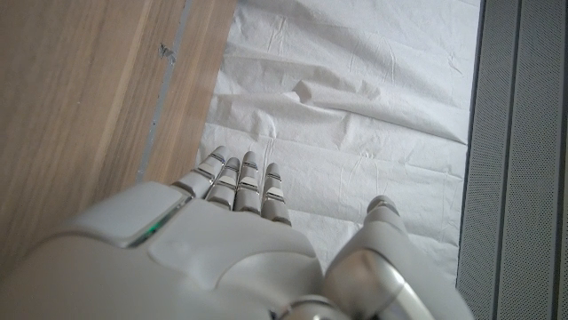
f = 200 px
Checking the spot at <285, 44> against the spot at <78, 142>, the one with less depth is the spot at <78, 142>.
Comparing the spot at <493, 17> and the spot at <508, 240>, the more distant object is the spot at <493, 17>.
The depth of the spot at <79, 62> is 5.5 inches.
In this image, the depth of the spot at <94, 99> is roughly 6.3 inches.
